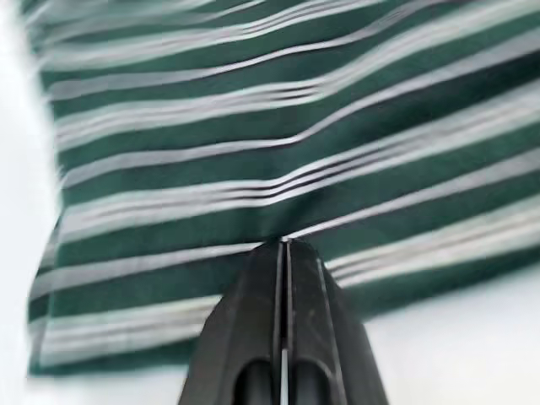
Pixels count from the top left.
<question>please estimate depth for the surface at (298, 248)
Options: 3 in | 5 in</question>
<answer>3 in</answer>
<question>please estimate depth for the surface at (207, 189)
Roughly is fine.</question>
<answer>4 in</answer>
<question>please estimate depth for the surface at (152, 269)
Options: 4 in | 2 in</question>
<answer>4 in</answer>
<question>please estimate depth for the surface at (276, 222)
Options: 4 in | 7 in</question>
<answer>4 in</answer>
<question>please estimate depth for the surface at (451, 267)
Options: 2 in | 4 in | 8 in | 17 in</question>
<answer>4 in</answer>
